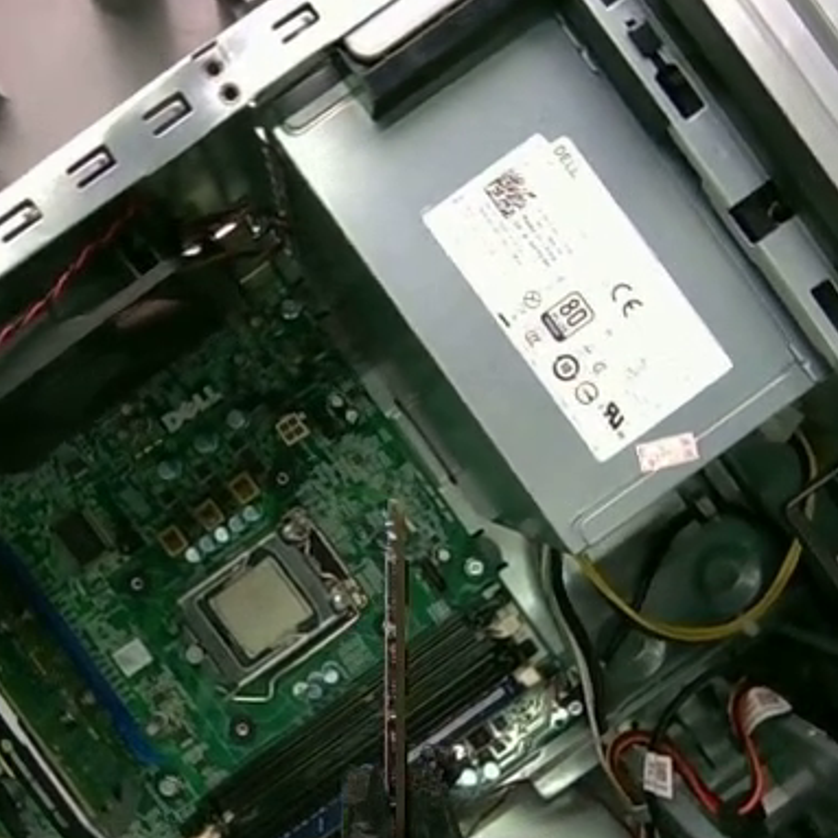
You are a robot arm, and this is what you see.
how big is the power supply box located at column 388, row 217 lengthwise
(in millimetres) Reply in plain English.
In real life, the power supply box located at column 388, row 217 is about 118 millimetres long.

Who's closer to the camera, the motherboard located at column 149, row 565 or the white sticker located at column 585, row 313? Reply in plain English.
Out of the motherboard located at column 149, row 565 and the white sticker located at column 585, row 313, closest to the camera is the white sticker.

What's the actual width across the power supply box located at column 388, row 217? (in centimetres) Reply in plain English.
The power supply box located at column 388, row 217 has a width of 7.8 centimetres.

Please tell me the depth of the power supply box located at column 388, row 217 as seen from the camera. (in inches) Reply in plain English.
The depth of the power supply box located at column 388, row 217 is 8.7 inches.

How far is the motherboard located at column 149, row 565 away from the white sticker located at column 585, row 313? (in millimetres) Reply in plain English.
The distance from the motherboard located at column 149, row 565 to the white sticker located at column 585, row 313 is 215 millimetres.

